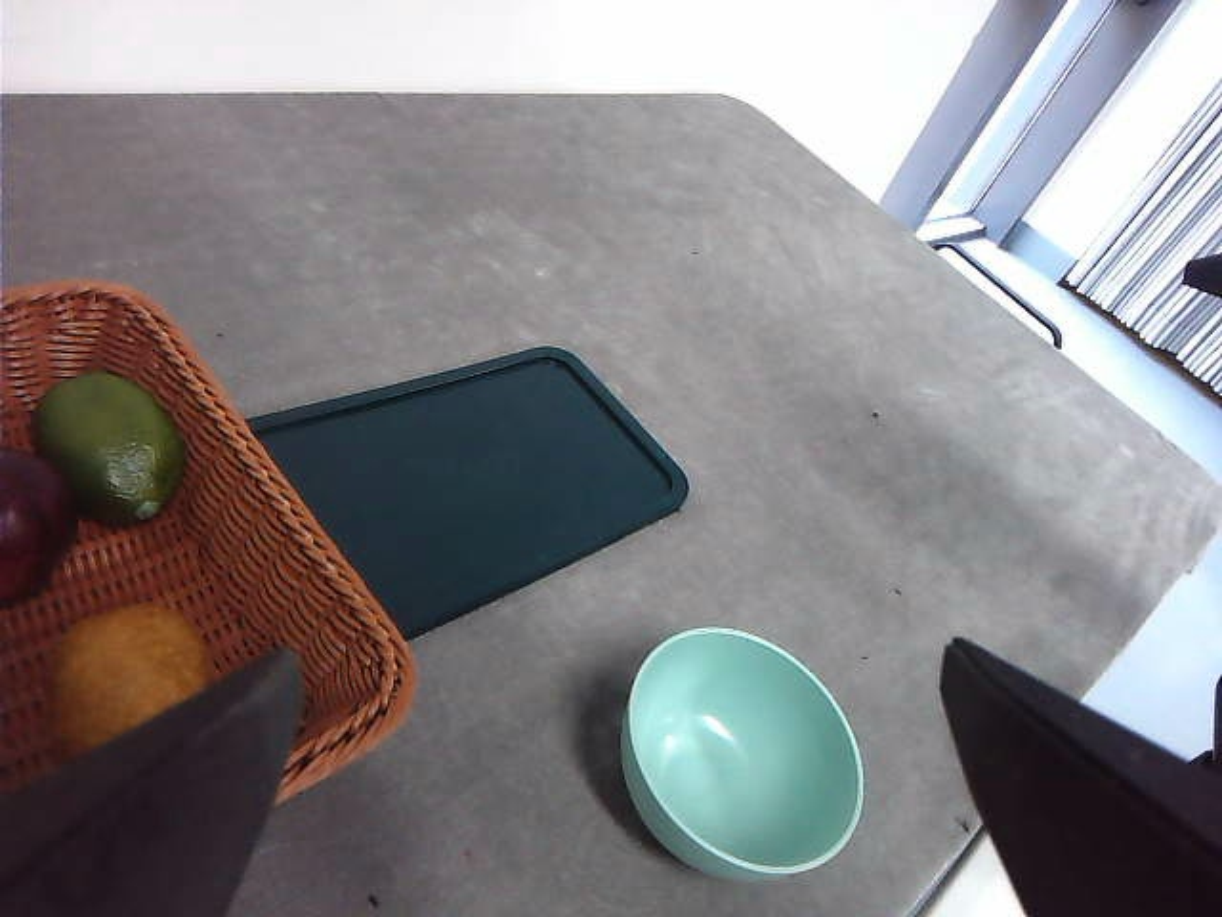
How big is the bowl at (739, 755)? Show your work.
True span ~ 12.1 cm
Edges: (741, 633), (741, 877)
Apparent span = 877 - 633 = 244 px
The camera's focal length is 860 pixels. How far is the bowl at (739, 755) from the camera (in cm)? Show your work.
Depth = focal length * true span / apparent span = 860 * 12.1 / 244 = 42.6 cm
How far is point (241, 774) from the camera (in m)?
0.106
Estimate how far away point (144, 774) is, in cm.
8.8
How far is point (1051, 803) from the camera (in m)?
0.095
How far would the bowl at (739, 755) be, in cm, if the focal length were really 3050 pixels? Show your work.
Depth = focal length * true span / apparent span = 3050 * 12.1 / 244 = 151.2 cm
